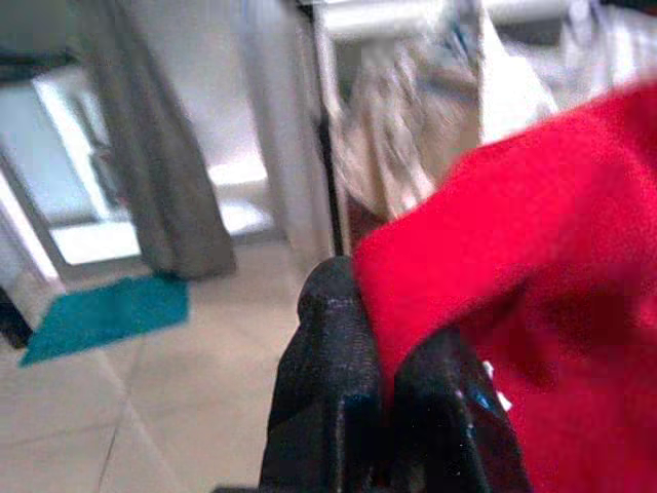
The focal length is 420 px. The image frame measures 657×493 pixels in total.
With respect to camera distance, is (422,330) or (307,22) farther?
(307,22)

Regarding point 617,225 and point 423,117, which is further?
point 423,117

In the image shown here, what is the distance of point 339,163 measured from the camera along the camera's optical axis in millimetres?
836

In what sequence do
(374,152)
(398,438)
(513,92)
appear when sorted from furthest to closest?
(374,152), (513,92), (398,438)

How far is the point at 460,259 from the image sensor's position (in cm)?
6.2

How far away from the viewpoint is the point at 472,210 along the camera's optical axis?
2.43 inches

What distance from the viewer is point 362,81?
0.720m

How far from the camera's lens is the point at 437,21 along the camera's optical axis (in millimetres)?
586

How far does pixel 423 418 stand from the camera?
0.057m

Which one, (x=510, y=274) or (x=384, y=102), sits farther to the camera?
(x=384, y=102)

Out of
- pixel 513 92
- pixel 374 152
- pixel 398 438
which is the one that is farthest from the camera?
pixel 374 152

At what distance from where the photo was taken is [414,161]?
68.0 centimetres

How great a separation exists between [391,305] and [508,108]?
0.556m

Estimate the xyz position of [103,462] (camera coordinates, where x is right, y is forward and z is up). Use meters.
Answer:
(-0.524, 0.952, -0.497)

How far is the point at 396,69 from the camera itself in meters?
0.654

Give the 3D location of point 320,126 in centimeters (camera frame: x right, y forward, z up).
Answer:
(-1.6, 64.5, 18.6)

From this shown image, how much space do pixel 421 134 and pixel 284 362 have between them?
2.114 feet

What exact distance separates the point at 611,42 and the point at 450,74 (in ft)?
0.750

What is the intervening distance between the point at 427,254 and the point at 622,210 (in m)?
0.038

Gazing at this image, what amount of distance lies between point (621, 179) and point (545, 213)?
0.71 inches

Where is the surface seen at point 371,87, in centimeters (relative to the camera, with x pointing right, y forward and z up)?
(6.8, 70.4, 27.0)

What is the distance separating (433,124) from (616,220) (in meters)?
0.614

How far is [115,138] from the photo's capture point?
3.841ft
